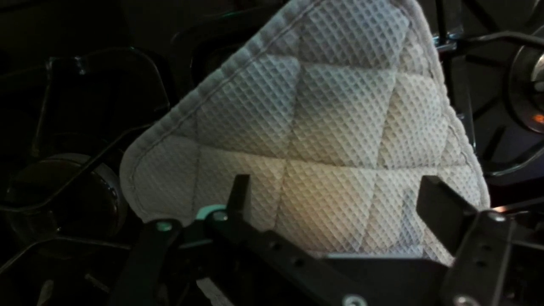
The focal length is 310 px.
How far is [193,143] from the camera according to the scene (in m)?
0.17

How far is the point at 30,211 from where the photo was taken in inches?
9.00

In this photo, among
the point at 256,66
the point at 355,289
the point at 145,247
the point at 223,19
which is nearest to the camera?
the point at 355,289

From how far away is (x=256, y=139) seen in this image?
16.2 centimetres

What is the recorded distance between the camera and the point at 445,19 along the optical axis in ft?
0.78

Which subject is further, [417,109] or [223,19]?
[223,19]

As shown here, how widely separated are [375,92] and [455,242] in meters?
0.08

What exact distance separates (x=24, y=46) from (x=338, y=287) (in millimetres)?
314

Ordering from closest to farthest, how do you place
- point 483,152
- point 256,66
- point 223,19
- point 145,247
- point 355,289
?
point 355,289 < point 145,247 < point 256,66 < point 223,19 < point 483,152

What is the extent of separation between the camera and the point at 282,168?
0.17 meters

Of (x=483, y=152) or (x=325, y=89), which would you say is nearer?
(x=325, y=89)

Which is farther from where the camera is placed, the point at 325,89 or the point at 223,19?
the point at 223,19

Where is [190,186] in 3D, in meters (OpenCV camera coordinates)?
(-0.046, 0.018, 0.171)

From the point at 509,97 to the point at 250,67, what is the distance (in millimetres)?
254

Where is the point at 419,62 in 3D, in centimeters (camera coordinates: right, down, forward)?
(7.3, -4.6, 15.8)

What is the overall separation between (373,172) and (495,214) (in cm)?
6.1

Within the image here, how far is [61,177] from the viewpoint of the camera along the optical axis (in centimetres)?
25.1

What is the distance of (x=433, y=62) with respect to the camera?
0.16 m

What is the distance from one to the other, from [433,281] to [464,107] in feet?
0.70

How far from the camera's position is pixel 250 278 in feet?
0.32

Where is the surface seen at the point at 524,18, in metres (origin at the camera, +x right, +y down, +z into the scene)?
(0.215, -0.116, 0.268)

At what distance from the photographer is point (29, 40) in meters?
0.26

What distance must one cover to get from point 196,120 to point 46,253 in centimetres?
20.5
